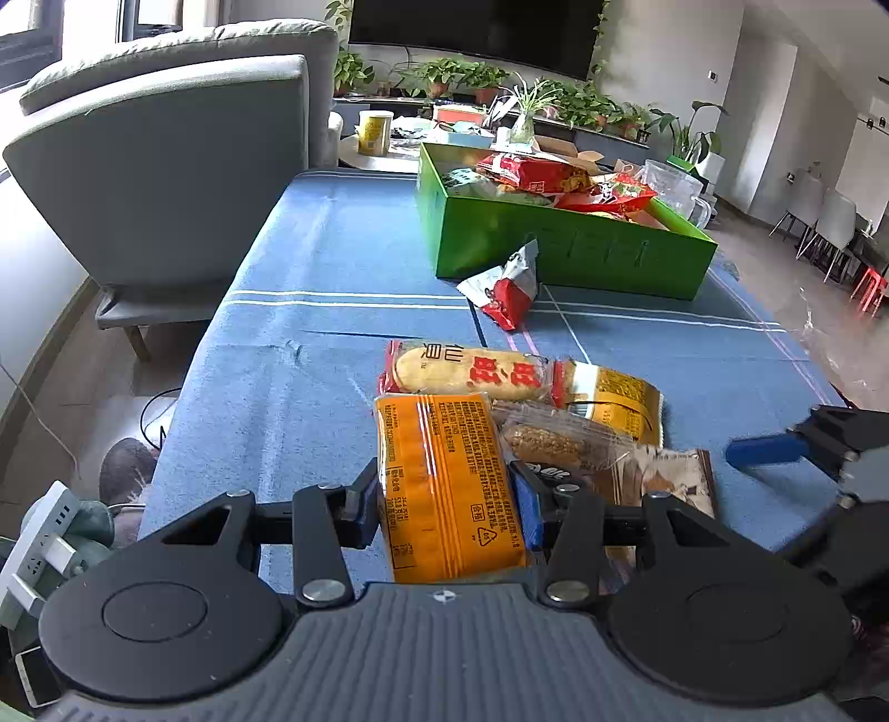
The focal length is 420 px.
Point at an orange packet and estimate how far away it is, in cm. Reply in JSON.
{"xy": [447, 484], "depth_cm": 12.4}
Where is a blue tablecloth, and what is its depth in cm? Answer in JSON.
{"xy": [311, 311], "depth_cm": 26.9}
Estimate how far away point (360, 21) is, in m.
1.740
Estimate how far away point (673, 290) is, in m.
0.360
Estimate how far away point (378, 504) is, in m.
0.119
